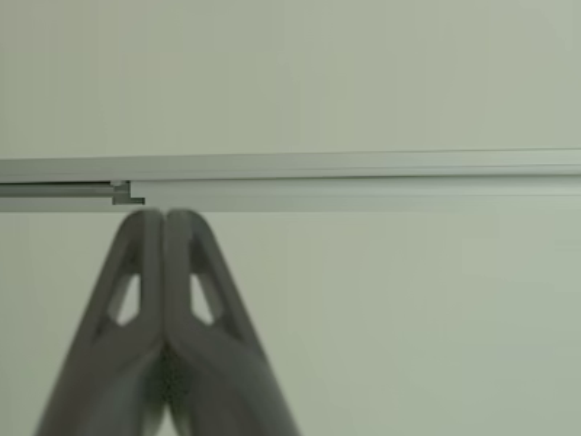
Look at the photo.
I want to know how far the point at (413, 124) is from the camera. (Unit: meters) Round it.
0.68
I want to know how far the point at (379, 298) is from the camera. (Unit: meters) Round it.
0.76
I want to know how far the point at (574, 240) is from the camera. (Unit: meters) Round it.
0.76
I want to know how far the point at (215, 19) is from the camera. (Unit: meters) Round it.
0.61
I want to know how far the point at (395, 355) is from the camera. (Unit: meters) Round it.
0.79
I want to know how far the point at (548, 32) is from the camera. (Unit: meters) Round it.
0.65
